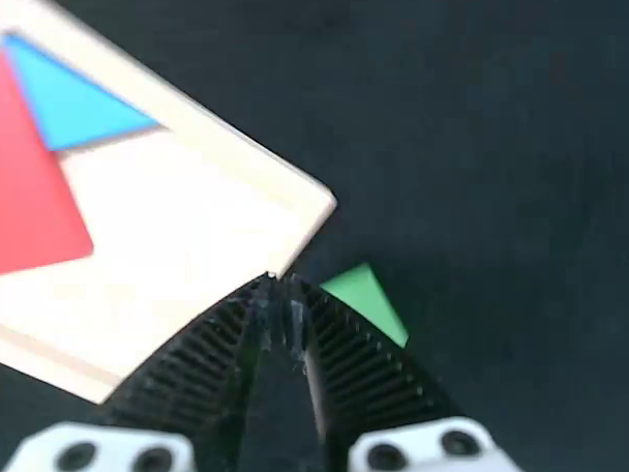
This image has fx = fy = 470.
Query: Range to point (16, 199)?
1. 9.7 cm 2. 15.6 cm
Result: 2.
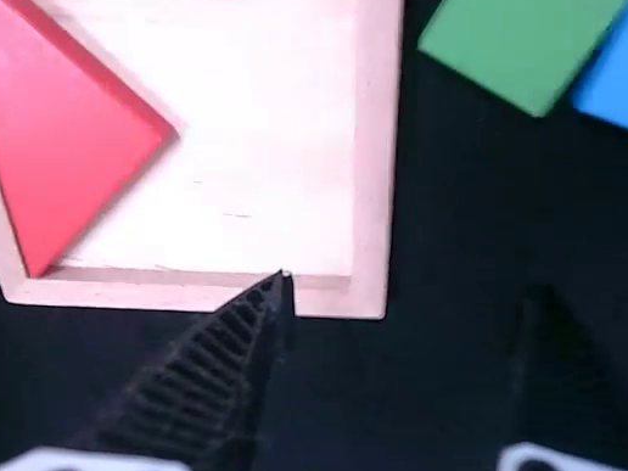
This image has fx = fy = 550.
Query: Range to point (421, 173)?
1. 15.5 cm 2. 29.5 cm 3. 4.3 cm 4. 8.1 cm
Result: 1.
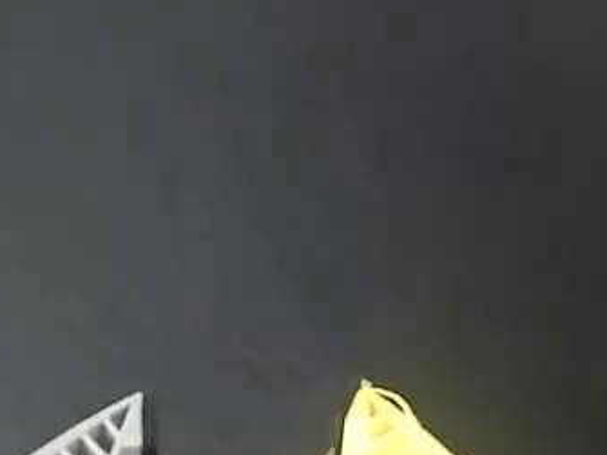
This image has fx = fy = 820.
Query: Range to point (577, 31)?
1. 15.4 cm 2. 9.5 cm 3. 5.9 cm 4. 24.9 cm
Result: 4.
